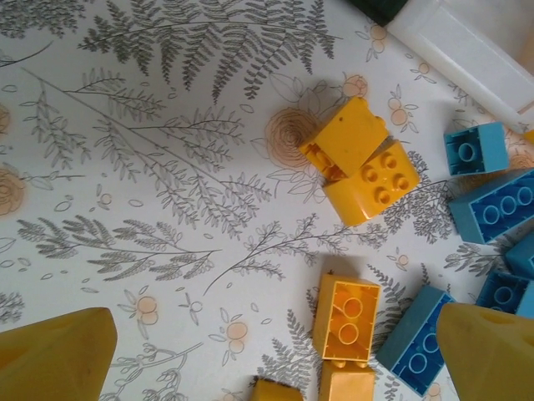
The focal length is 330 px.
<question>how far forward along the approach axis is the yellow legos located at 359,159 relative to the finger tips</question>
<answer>0.113 m from the fingertips.</answer>
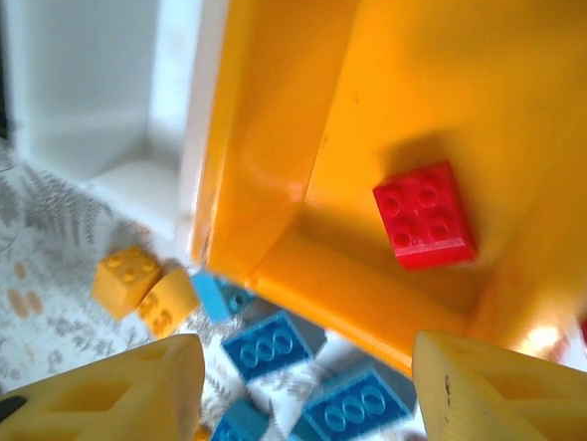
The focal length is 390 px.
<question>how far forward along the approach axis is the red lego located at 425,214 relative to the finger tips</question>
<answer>0.077 m from the fingertips.</answer>
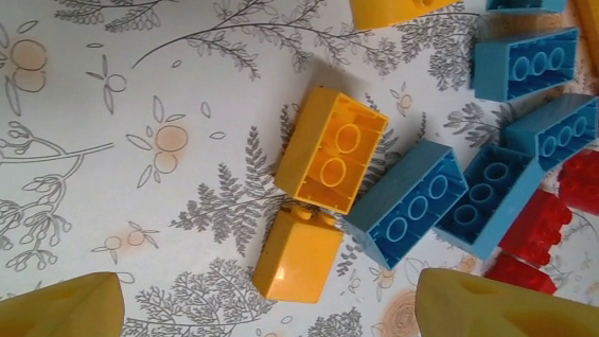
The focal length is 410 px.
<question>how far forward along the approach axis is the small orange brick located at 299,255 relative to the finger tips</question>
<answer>0.078 m from the fingertips.</answer>
